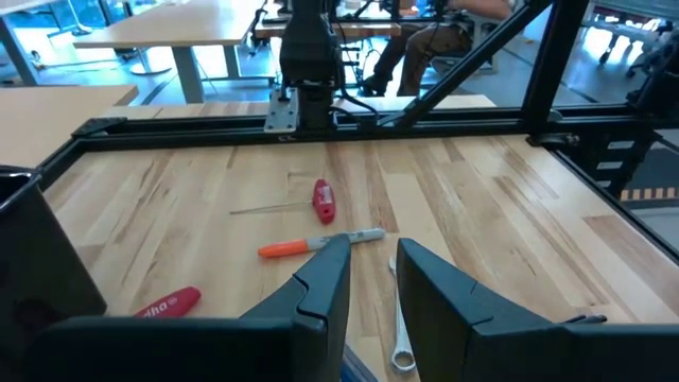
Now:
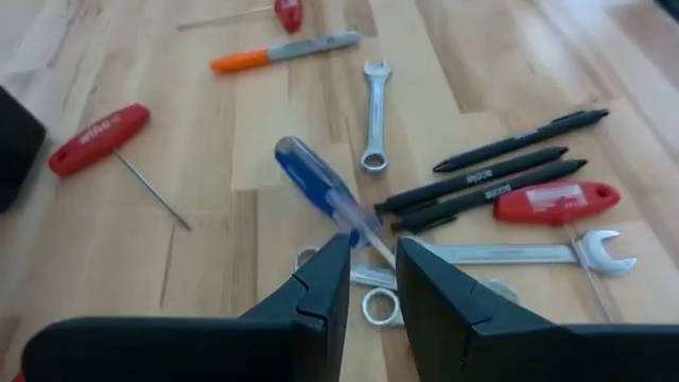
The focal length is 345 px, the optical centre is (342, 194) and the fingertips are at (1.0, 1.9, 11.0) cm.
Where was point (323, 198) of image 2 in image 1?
out of view
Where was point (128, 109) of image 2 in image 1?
[183, 292]
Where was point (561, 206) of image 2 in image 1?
out of view
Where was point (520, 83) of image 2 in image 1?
[523, 280]
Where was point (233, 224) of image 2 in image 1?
out of view
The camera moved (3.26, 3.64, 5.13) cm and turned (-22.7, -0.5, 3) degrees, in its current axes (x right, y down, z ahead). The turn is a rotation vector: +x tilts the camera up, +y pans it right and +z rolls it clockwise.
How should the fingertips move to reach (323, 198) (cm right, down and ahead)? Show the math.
Same point in image 1: out of view, so can't triangulate
Depth by eye: about 22.5 cm
Right of the camera = (x - centre x) * depth / focal length = (323 - 342) * 22.5 / 345 = -1.2 cm
Down from the camera = (y - centre y) * depth / focal length = (198 - 194) * 22.5 / 345 = 0.3 cm
From the fingertips = (right, down, depth) - fingertips = (-1.2, 0.3, 22.5) - (1.0, 1.9, 11.0) = (-2.2, -1.6, 11.5) cm
Between the fingers? no
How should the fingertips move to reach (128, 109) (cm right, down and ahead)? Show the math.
Same point in image 1: (183, 292)
Lens distortion: small
With the camera's turn undone = (183, 292) rotated by (22.7, 0.5, -3) degrees = (194, 160)
Disparity in x = 194 - 128 = 66 px
Pixels from centre = 194 - 342 = -148 px
Depth = (focal length * move right - pixels from centre * move ahead) / disparity = (345 * 3.26 - (-148) * 5.13) / 66 = (1124.7 - (-759.24)) / 66 = 1883.94 / 66 = 28.5 cm
Right of the camera: about -17.9 cm
Down from the camera: about -7.1 cm
From the fingertips = (right, down, depth) - fingertips = (-17.9, -7.1, 28.5) - (1.0, 1.9, 11.0) = (-18.9, -9.0, 17.5) cm
Between the fingers? no
